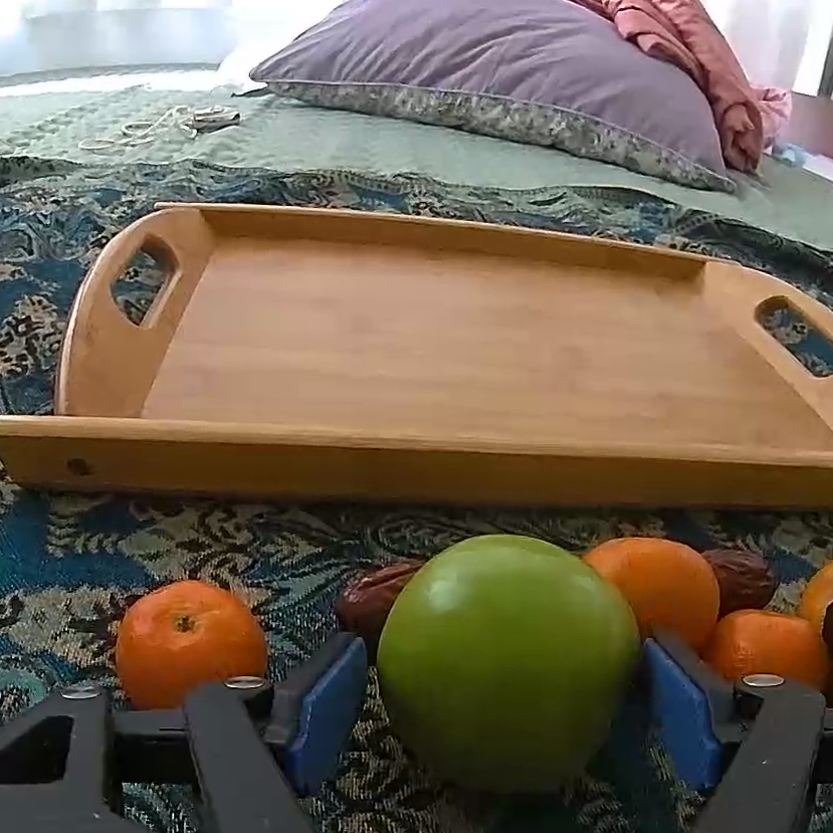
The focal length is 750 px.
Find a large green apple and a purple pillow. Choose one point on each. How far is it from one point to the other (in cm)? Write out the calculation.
Large green apple: pixel (508, 666), depth ≈ 13.7 cm
Purple pillow: pixel (503, 63), depth ≈ 89.3 cm
Offset in the image plane ≈ 56.8 cm
Depth offset = 89.3 - 13.7 = 75.6 cm
Straight-line distance = √(offset in the image plane² + depth offset²) = √(56.8² + 75.6²) = 94.6 cm
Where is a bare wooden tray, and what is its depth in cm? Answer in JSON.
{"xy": [463, 465], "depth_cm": 23.0}
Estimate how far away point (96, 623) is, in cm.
17.1
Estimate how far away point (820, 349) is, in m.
0.392
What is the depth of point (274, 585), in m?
0.197
